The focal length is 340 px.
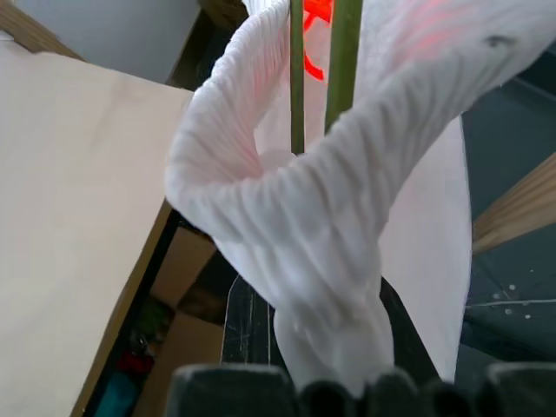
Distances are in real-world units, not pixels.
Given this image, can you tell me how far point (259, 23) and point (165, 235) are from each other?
11.94 inches

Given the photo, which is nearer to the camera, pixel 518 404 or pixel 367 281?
pixel 518 404

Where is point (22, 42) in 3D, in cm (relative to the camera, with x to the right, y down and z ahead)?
(-41.0, -27.1, 55.4)

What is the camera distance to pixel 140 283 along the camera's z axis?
0.36 m

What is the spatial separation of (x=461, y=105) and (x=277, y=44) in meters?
0.06

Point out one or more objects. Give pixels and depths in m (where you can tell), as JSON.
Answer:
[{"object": "hanger", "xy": [298, 78]}, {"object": "waistband cloth", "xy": [294, 226], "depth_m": 0.071}]

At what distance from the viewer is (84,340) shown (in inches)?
14.14

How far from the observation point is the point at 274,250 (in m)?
0.07

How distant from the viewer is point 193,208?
0.249ft

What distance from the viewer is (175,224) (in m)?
0.38

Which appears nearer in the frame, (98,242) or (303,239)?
(303,239)

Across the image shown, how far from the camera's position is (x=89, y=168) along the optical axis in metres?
0.43

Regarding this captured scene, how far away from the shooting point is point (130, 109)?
436 mm

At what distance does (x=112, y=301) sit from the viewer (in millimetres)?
358

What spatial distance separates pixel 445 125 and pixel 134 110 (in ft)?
1.41

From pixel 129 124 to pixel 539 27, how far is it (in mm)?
433

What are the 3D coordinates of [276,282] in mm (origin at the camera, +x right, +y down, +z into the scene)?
(1, 16, 75)
